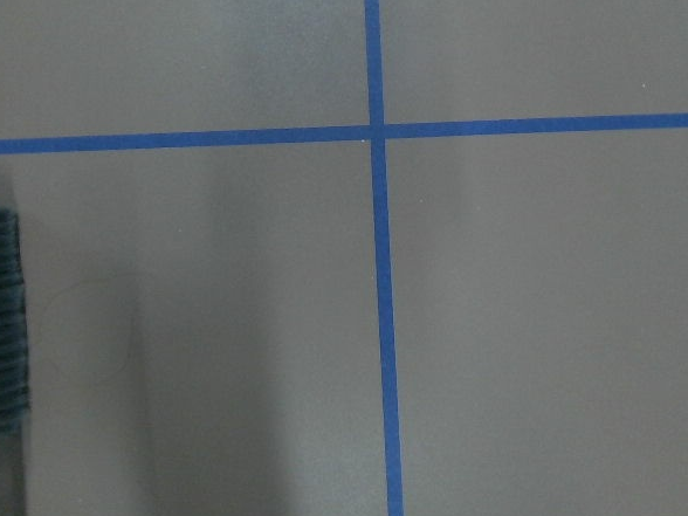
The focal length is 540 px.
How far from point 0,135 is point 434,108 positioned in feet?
0.95

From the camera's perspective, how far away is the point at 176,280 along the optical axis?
35.8 centimetres

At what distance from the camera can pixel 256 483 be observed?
355mm

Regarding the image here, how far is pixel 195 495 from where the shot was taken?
13.94 inches

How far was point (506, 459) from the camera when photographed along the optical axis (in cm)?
35.9

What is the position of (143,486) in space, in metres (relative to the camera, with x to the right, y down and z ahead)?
(-0.130, 0.148, 0.354)

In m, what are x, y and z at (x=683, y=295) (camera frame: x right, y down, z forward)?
(0.229, 0.025, 0.365)

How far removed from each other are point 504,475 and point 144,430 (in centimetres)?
23.8

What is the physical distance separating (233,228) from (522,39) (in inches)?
9.25

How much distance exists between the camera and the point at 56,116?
0.36 m

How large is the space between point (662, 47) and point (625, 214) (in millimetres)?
120

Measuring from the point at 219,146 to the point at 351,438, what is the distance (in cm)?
21.2

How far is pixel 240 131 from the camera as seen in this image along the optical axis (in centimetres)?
36.1

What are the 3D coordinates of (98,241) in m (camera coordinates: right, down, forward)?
(-0.162, -0.011, 0.358)

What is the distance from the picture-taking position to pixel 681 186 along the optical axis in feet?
1.20

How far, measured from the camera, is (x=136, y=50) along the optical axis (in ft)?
1.19

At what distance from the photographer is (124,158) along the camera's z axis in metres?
0.36

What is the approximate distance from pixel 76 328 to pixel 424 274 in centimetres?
23.2
